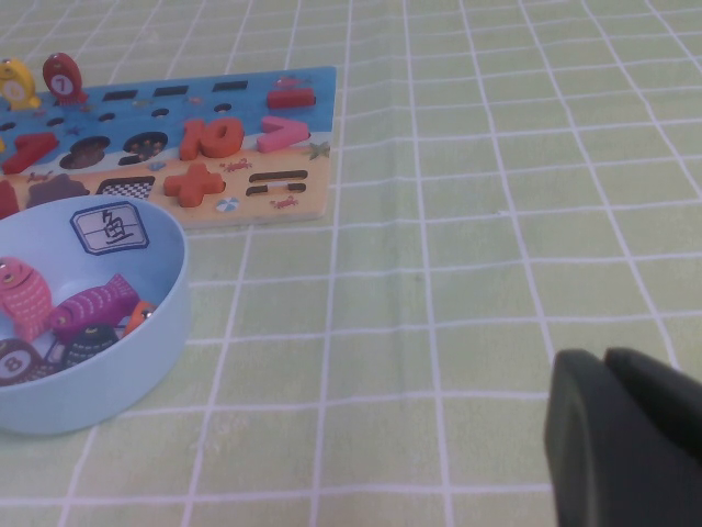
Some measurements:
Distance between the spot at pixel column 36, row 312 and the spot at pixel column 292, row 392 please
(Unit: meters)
0.129 meters.
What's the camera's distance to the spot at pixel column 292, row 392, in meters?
0.282 meters.
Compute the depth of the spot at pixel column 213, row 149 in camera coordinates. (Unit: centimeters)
42.6 centimeters.
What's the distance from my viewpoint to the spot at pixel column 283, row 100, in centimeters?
46.6 centimeters.
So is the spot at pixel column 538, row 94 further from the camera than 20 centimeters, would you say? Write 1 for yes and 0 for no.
1
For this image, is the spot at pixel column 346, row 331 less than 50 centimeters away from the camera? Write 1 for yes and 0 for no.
1
